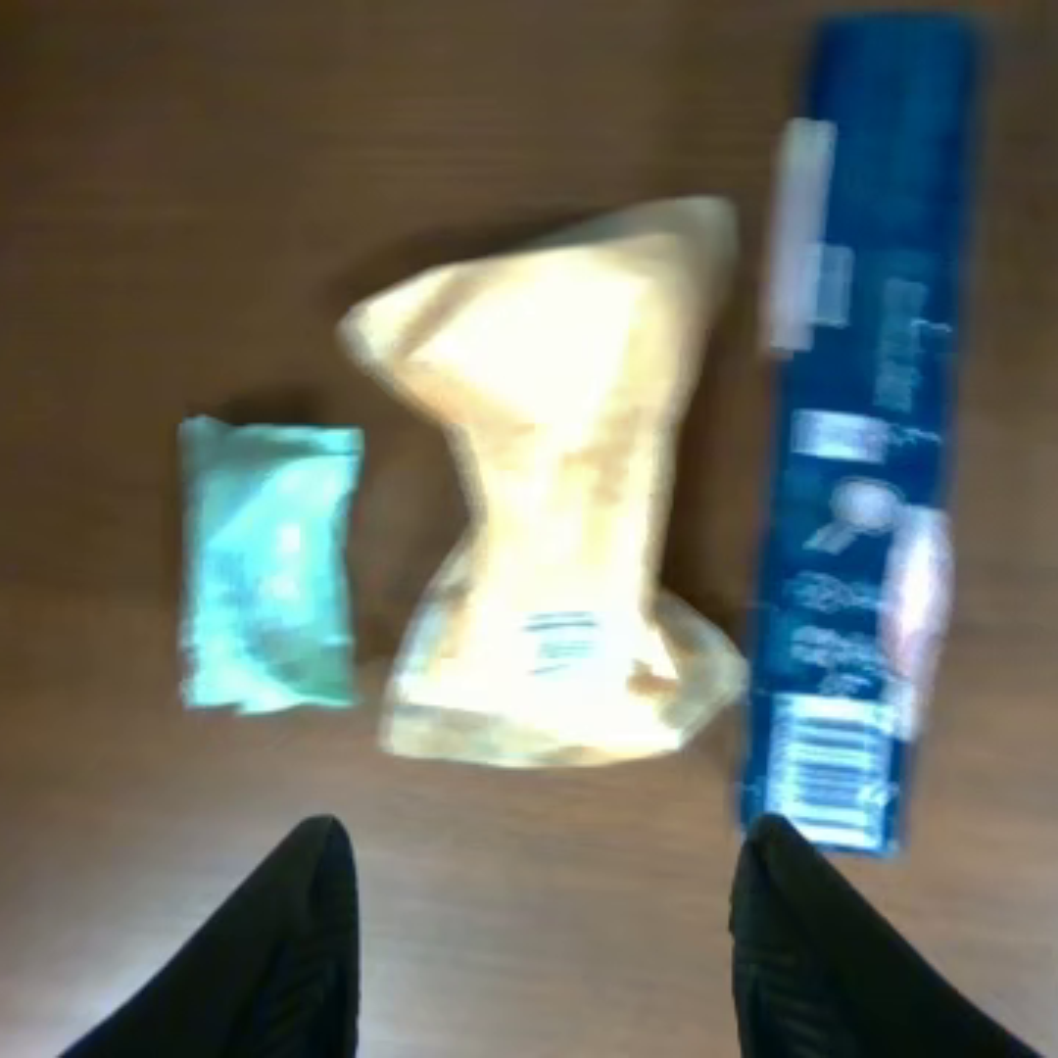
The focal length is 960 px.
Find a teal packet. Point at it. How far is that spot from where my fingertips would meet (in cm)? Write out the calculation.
Where the fingertips would meet: pixel (574, 869), depth ≈ 9.5 cm
Teal packet: pixel (271, 474), depth ≈ 36.9 cm
Forward = object depth − fingertip depth = 36.9 − 9.5 = 27.4 cm
Right of the fingertips ≈ -12.0 cm
Down from the fingertips ≈ -5.6 cm
Straight-line distance = √(forward² + right² + down²) = √(27.4² + (-12.0)² + (-5.6)²) = 30.4 cm
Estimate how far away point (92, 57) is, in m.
0.431
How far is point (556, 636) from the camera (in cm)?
36.0
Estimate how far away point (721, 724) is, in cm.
37.6
